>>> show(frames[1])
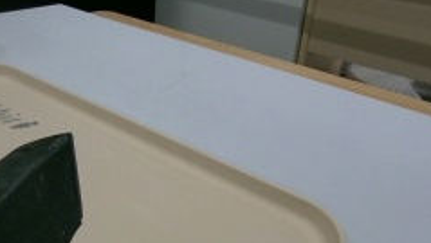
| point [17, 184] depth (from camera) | 6.9 centimetres. |
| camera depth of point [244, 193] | 25.0 centimetres. |
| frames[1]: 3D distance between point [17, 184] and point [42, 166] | 0.8 centimetres. |
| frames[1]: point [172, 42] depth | 53.7 centimetres. |
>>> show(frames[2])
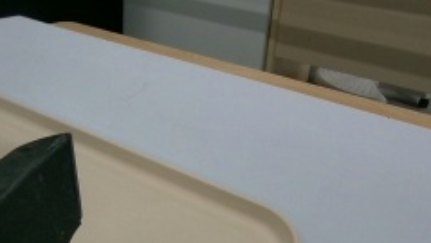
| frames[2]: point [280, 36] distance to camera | 144.9 centimetres. |
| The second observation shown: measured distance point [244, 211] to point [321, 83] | 170.6 centimetres. |
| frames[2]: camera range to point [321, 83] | 185.8 centimetres. |
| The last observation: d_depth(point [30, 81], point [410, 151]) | 7.9 centimetres. |
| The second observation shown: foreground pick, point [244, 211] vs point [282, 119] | Point [244, 211]. |
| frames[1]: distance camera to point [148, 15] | 163.2 centimetres. |
